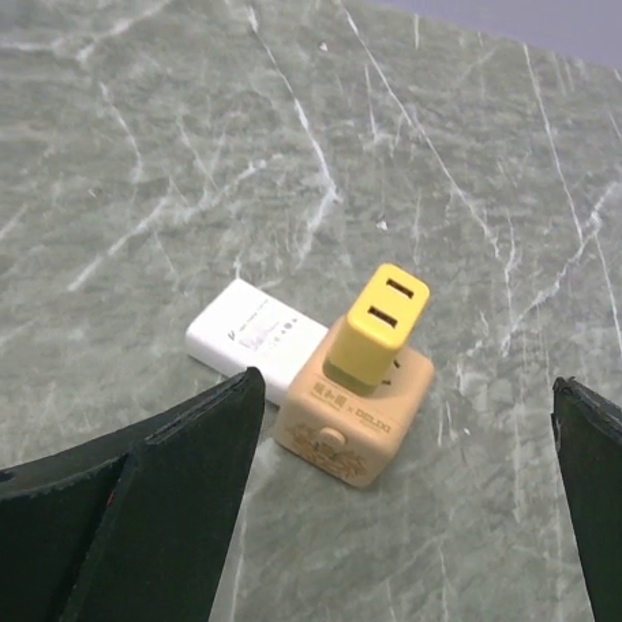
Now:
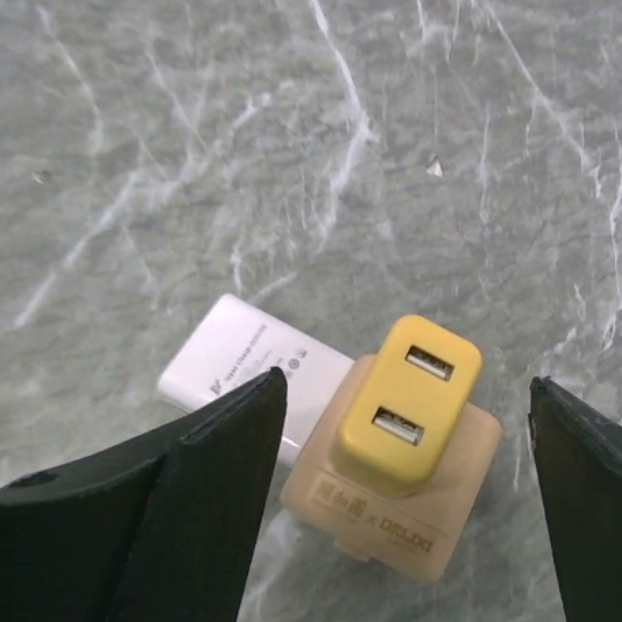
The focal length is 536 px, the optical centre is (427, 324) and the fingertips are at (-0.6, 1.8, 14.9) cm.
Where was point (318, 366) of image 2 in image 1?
[304, 330]
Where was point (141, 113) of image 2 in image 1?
[171, 161]
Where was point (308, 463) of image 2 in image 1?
[307, 372]
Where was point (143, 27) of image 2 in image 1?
[176, 106]
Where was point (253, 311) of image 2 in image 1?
[257, 291]
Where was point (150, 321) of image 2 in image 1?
[171, 298]
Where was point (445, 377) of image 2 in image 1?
[409, 298]
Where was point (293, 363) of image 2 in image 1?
[287, 325]
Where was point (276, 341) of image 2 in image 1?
[275, 310]
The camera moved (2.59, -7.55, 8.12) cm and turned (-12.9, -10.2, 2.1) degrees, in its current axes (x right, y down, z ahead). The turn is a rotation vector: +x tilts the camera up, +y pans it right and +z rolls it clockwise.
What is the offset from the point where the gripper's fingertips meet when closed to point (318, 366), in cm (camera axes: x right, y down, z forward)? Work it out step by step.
Same point in image 1: (304, 330)
Lens distortion: small
Corrected for the turn = (304, 330) rotated by (12.9, 10.2, -2.1) degrees = (398, 211)
Shift in y = 211 - 366 = -155 px
Pixels from centre = 211 - 324 = -113 px
Depth = (focal length · move down - pixels from centre · move ahead) / shift = (536 · (-7.55) - (-113) · 8.12) / (-155) = (-4046.8 - (-917.56)) / (-155) = -3129.24 / (-155) = 20.2 cm
Right of the camera = (x - centre x) · depth / focal length = (318 - 427) · 20.2 / 536 = -4.1 cm
Down from the camera = (y - centre y) · depth / focal length = (366 - 324) · 20.2 / 536 = 1.6 cm
Offset = (right, down, depth) - fingertips = (-4.1, 1.6, 20.2) - (-0.6, 1.8, 14.9) = (-3.5, -0.2, 5.3) cm
Would closing now pinch that exact spot? no
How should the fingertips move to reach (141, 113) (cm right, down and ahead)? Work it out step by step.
Same point in image 1: (171, 161)
Lens distortion: small
Corrected for the turn = (171, 161) rotated by (12.9, 10.2, -2.1) degrees = (254, 43)
Shift in x = 254 - 141 = 113 px
Pixels from centre = 254 - 427 = -173 px
Depth = (focal length · move right - pixels from centre · move ahead) / shift = (536 · 2.59 - (-173) · 8.12) / 113 = (1388.24 - (-1404.76)) / 113 = 2793 / 113 = 24.7 cm
Right of the camera ≈ -13.4 cm
Down from the camera ≈ -9.8 cm
Offset = (right, down, depth) - fingertips = (-13.4, -9.8, 24.7) - (-0.6, 1.8, 14.9) = (-12.8, -11.6, 9.8) cm
Would closing now pinch that exact spot? no
